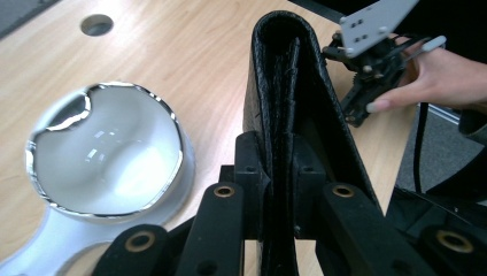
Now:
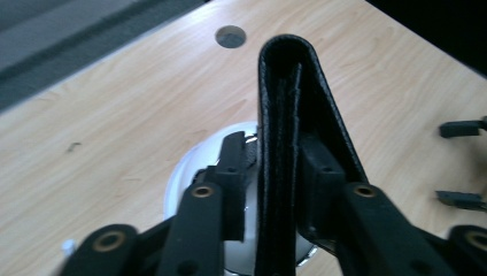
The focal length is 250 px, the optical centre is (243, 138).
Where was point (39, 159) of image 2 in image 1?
out of view
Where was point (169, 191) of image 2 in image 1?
hidden
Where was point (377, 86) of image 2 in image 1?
[241, 43]
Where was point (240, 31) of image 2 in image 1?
[106, 18]
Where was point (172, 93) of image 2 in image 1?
[42, 89]
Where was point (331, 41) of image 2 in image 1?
[196, 12]
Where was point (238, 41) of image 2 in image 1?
[105, 28]
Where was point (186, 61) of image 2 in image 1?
[53, 56]
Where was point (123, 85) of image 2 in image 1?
out of view
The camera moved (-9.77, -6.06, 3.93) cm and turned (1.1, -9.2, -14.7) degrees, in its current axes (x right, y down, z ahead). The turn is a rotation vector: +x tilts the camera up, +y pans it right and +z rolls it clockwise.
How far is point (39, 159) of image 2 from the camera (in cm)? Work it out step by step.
In image 1: out of view, so can't triangulate
Depth ≈ 29.6 cm
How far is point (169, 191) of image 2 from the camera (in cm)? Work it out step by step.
In image 1: hidden, so can't triangulate
Depth ≈ 28.0 cm
